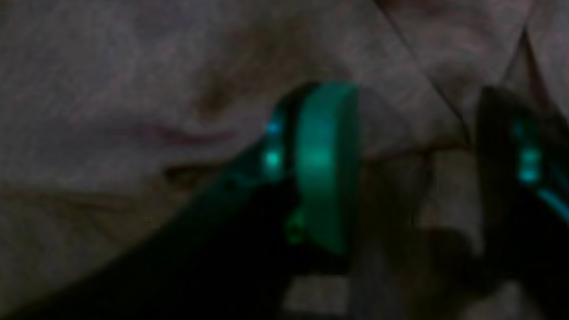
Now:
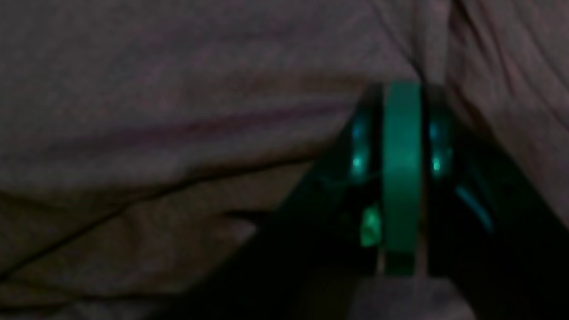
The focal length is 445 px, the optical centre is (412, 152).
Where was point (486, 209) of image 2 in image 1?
on the gripper
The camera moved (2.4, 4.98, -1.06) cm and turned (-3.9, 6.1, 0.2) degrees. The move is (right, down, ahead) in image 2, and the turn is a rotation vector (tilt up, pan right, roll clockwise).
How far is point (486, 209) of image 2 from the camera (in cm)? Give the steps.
Same point in image 1: it moves with the camera, so can't triangulate
Depth by eye ~ 7.4 cm
